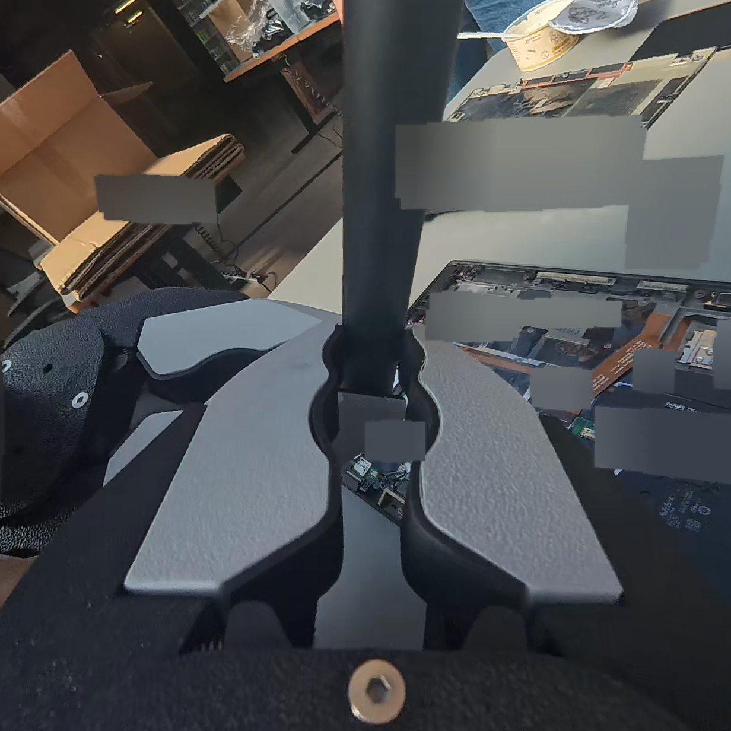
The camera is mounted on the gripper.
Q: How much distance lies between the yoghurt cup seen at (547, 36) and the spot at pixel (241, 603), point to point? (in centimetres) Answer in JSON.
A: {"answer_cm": 71.2}
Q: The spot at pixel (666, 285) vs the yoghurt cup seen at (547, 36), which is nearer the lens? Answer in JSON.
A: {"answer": "spot at pixel (666, 285)"}
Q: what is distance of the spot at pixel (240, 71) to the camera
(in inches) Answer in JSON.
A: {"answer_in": 129.6}
